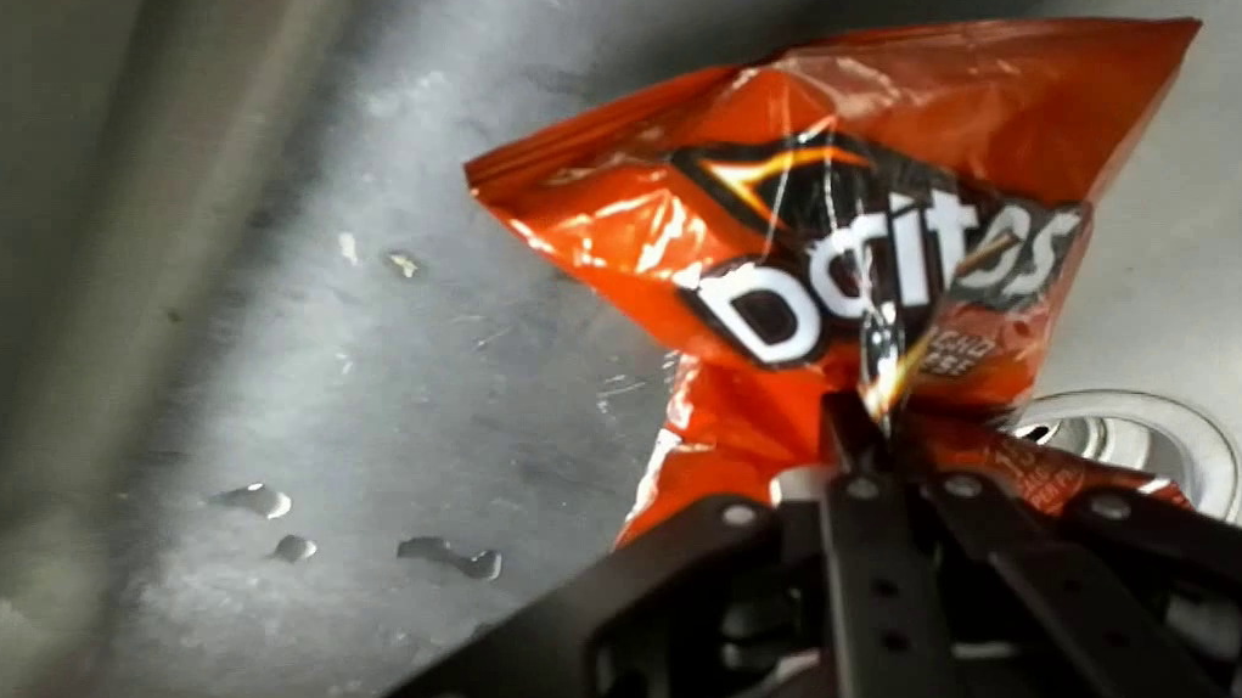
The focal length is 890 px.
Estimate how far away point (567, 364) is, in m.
0.239
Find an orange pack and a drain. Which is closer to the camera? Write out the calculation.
Orange pack: at (815, 204), depth ≈ 13.7 cm
Drain: at (1134, 429), depth ≈ 28.1 cm
Comparison: 13.7 < 28.1
Answer: orange pack
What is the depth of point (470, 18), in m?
0.182
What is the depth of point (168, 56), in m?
0.180
